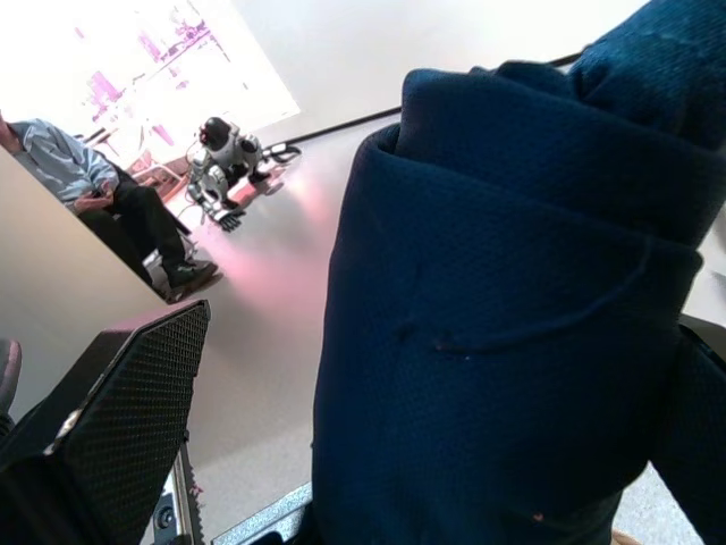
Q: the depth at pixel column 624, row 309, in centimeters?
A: 6.9 cm.
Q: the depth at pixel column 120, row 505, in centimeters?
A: Roughly 6.7 cm.
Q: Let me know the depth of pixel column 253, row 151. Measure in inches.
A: Somewhere near 82.0 in.
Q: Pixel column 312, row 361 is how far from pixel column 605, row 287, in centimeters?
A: My estimate is 113.2 cm.
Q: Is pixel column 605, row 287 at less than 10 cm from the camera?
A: Yes
